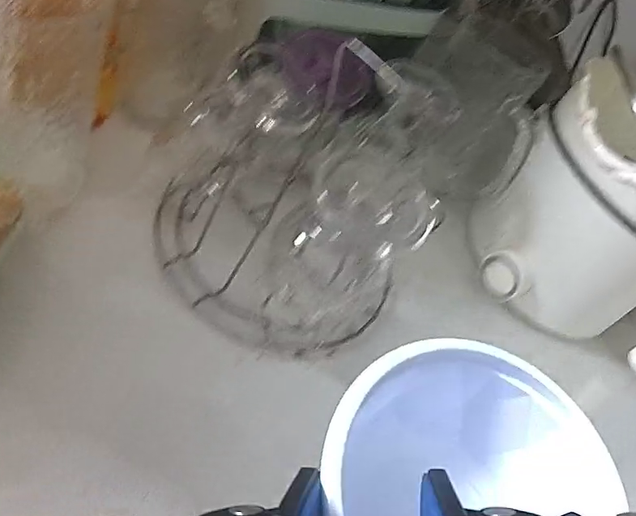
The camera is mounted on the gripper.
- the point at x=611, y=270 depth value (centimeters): 42
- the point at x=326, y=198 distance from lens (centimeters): 29
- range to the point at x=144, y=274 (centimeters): 38
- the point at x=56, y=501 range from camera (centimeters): 28
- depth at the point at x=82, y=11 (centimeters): 32
